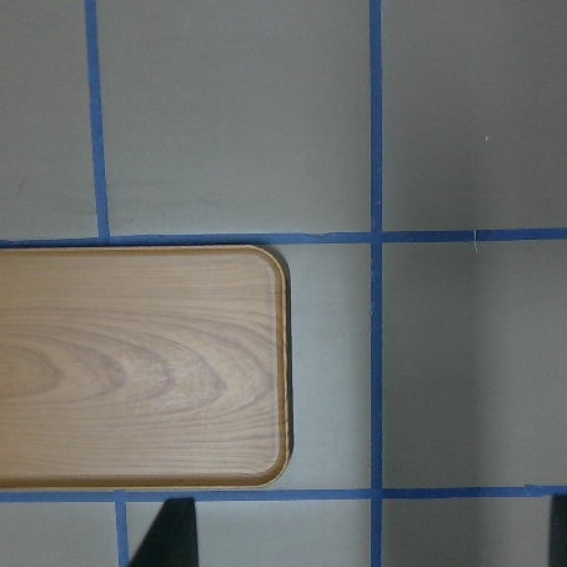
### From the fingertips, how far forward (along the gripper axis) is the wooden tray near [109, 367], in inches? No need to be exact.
14

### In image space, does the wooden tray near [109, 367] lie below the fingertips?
no

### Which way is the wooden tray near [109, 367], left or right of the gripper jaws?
left

